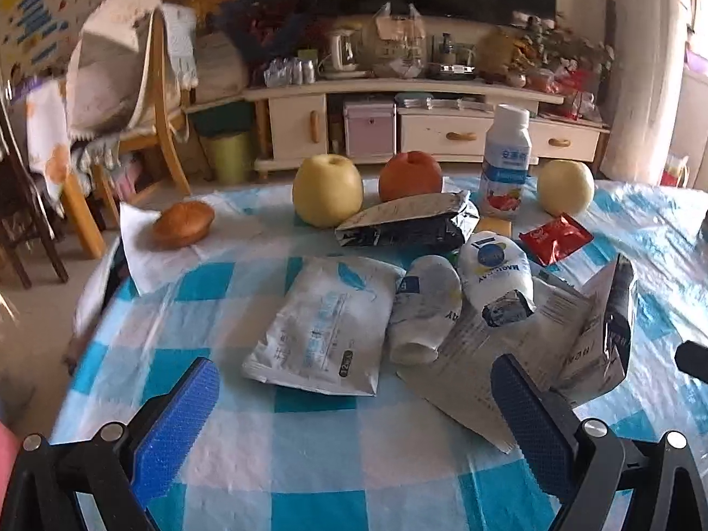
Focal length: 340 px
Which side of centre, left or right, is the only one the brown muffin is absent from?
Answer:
right
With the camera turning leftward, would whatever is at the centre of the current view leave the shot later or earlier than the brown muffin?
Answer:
earlier
